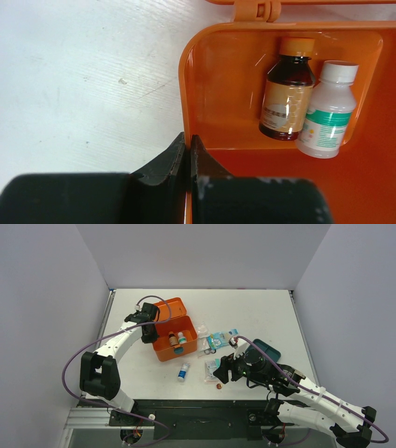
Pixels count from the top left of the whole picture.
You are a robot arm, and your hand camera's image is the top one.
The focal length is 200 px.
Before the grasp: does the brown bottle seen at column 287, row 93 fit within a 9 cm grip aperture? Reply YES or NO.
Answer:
YES
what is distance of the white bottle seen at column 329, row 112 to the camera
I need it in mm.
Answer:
187
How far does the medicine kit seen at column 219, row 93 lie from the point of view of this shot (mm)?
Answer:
221
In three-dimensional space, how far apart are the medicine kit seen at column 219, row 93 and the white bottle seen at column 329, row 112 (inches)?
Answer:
4
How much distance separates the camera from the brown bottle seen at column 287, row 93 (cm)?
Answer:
18
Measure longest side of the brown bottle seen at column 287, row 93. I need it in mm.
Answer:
96
